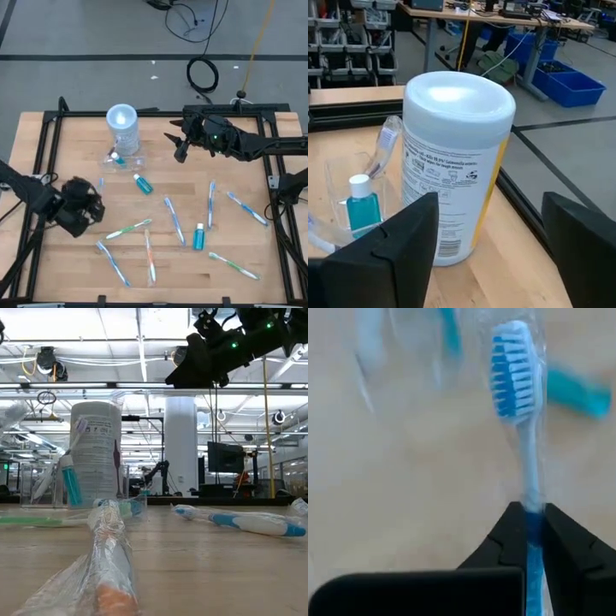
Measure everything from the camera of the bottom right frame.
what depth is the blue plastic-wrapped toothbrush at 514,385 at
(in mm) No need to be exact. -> 81 mm
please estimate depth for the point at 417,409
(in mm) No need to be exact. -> 243 mm
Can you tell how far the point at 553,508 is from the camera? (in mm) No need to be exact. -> 95 mm
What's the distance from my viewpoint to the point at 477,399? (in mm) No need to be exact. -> 253 mm
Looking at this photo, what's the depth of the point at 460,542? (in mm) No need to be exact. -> 207 mm
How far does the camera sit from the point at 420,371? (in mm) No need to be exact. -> 257 mm
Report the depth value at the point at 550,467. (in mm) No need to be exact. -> 235 mm
